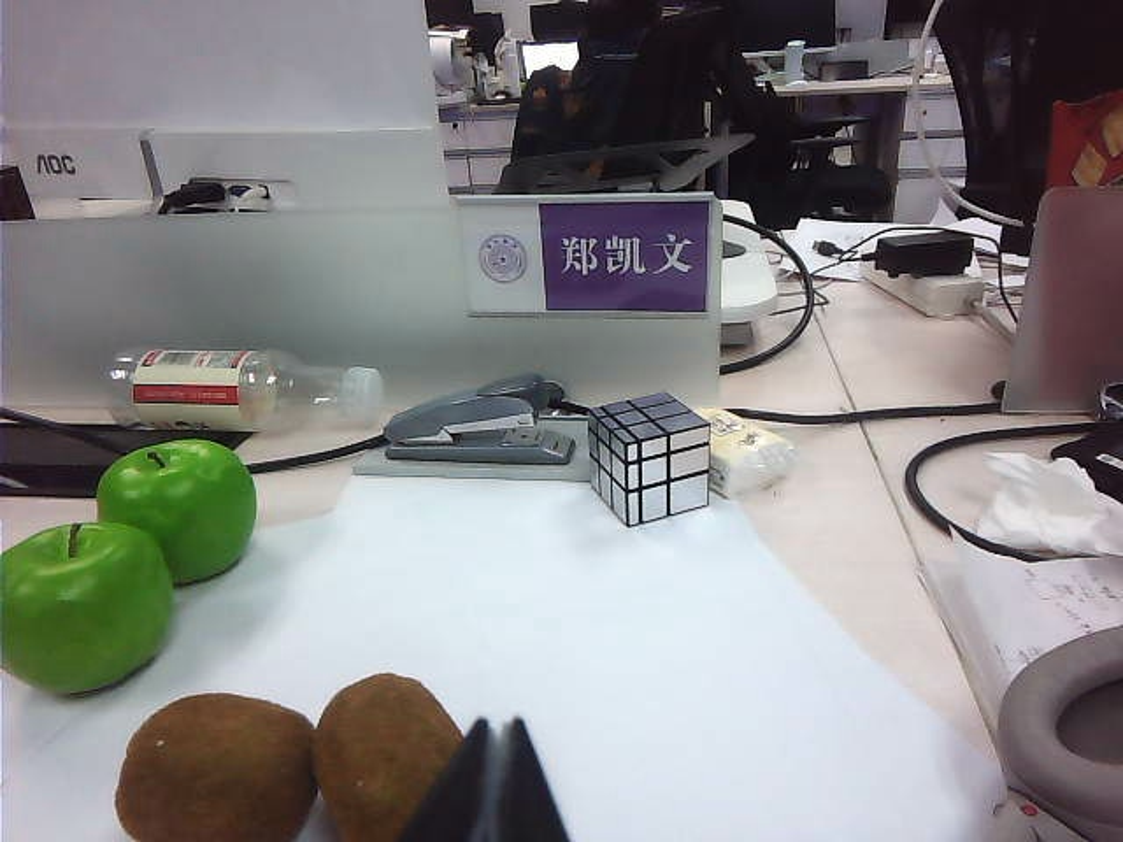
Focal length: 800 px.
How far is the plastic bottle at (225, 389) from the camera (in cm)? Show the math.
True span ≈ 20.8 cm
Edge pixels: (111, 388), (381, 392)
Span in pixels = √((381 - 111)² + (392 - 388)²) = 270 px
Distance = focal length × true span / span in pixels = 800 × 20.8 / 270 = 61.6 cm
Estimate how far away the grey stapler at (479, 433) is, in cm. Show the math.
True span ≈ 5.2 cm
Edge pixels: (479, 390), (479, 462)
Span in pixels = 462 - 390 = 72 px
Distance = focal length × true span / span in pixels = 800 × 5.2 / 72 = 57.8 cm
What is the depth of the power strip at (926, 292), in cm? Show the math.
True span ≈ 10.9 cm
Edge pixels: (878, 286), (981, 300)
Span in pixels = √((981 - 878)² + (300 - 286)²) = 104 px
Distance = focal length × true span / span in pixels = 800 × 10.9 / 104 = 83.8 cm
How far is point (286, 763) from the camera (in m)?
0.288
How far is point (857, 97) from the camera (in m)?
3.624
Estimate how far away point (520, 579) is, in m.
0.445
